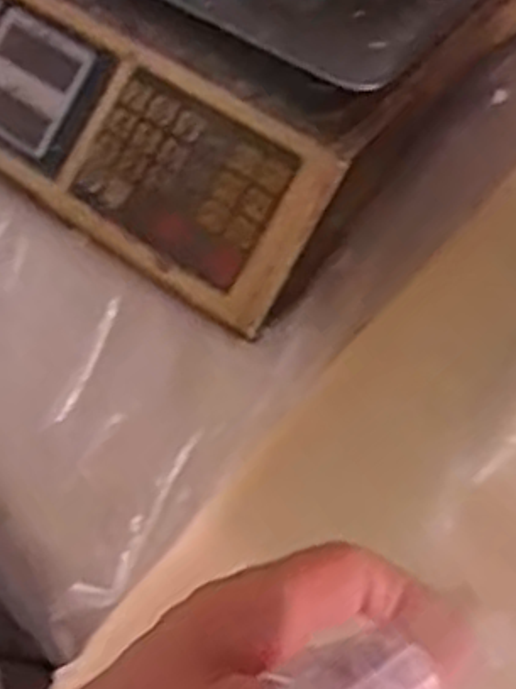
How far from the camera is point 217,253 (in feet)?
1.63

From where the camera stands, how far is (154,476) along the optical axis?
45.8 centimetres

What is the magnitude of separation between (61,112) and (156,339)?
0.458 feet

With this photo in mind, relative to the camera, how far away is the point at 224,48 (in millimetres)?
504

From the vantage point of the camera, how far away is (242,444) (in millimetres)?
448

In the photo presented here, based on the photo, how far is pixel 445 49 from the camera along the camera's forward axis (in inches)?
20.67

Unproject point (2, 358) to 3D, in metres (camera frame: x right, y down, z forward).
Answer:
(-0.122, 0.006, 0.488)

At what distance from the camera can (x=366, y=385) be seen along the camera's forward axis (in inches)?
18.49

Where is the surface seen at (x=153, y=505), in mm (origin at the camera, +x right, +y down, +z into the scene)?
(-46, 70, 455)

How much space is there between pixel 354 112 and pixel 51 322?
179 millimetres

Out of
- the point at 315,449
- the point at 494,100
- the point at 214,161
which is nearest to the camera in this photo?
the point at 315,449

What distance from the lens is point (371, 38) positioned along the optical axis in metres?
0.50

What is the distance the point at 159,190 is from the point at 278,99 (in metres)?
0.07

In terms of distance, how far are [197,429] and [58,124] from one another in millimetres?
186

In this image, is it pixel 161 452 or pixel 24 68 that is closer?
pixel 161 452

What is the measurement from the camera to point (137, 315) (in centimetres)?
49.9

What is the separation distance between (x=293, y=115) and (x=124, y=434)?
0.17 m

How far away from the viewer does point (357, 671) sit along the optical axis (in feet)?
0.74

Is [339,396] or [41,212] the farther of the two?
[41,212]

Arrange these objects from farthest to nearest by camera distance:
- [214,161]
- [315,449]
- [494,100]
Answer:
[494,100], [214,161], [315,449]

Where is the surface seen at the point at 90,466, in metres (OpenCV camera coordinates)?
(-0.075, 0.054, 0.460)

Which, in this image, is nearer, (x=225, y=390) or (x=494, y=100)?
(x=225, y=390)

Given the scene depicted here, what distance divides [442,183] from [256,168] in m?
0.12
